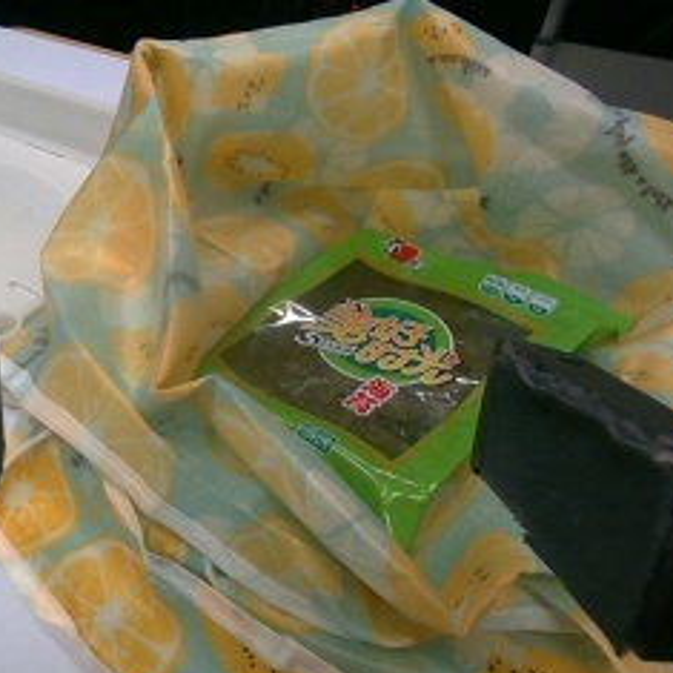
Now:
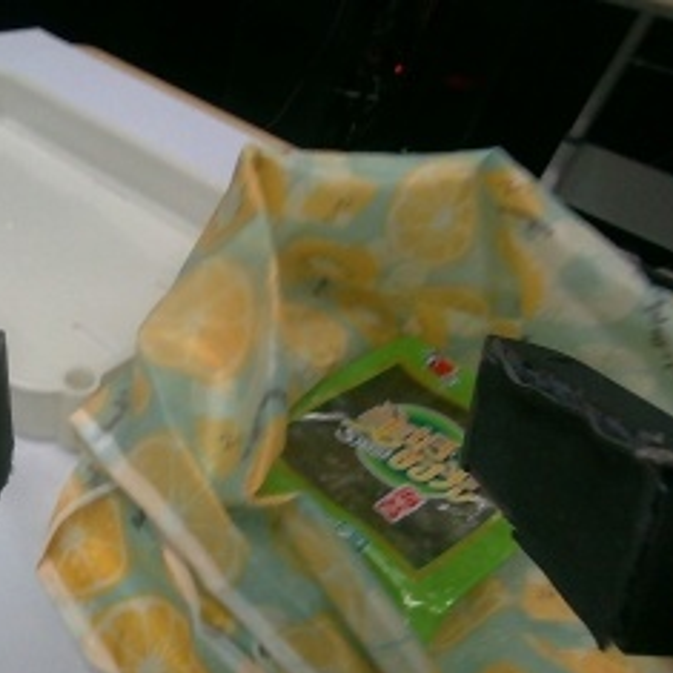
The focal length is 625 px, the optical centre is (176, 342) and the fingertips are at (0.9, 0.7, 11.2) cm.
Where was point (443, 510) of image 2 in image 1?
[418, 396]
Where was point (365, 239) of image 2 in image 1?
[288, 122]
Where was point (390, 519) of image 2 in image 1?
[360, 414]
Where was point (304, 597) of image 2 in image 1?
[246, 496]
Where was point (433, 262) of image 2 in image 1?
[371, 135]
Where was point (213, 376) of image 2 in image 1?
[125, 284]
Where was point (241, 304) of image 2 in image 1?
[143, 199]
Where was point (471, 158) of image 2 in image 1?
[387, 10]
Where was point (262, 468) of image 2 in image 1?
[166, 356]
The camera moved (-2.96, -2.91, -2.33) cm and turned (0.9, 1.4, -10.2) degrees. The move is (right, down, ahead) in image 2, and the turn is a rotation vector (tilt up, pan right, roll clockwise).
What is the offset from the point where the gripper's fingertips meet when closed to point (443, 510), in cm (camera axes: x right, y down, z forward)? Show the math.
Same point in image 1: (418, 396)
Lens distortion: small
With the camera's turn undone = (418, 396) rotated by (-0.9, -1.4, 10.2) degrees = (387, 446)
Disparity in y = 446 - 510 = -64 px
Pixels from centre = 446 - 342 = 104 px
Depth = (focal length * move down - pixels from centre * move ahead) / disparity = (625 * (-2.91) - 104 * (-2.33)) / (-64) = (-1818.75 - (-242.32)) / (-64) = -1576.43 / (-64) = 24.6 cm
Right of the camera = (x - centre x) * depth / focal length = (443 - 176) * 24.6 / 625 = 10.5 cm
Down from the camera = (y - centre y) * depth / focal length = (510 - 342) * 24.6 / 625 = 6.6 cm
Offset = (right, down, depth) - fingertips = (10.5, 6.6, 24.6) - (0.9, 0.7, 11.2) = (9.6, 5.9, 13.4) cm
If I closed now, would that point be between the fingertips? no
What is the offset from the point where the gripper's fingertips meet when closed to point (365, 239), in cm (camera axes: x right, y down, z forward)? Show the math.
Same point in image 1: (288, 122)
Lens distortion: small
With the camera's turn undone = (288, 122) rotated by (-0.9, -1.4, 10.2) degrees = (308, 156)
Disparity in y = 156 - 239 = -83 px
Pixels from centre = 156 - 342 = -186 px
Depth = (focal length * move down - pixels from centre * move ahead) / disparity = (625 * (-2.91) - (-186) * (-2.33)) / (-83) = (-1818.75 - 433.38) / (-83) = -2252.13 / (-83) = 27.1 cm
Right of the camera = (x - centre x) * depth / focal length = (365 - 176) * 27.1 / 625 = 8.2 cm
Down from the camera = (y - centre y) * depth / focal length = (239 - 342) * 27.1 / 625 = -4.5 cm
Offset = (right, down, depth) - fingertips = (8.2, -4.5, 27.1) - (0.9, 0.7, 11.2) = (7.3, -5.2, 15.9) cm
If I closed now, would that point be between the fingertips? no
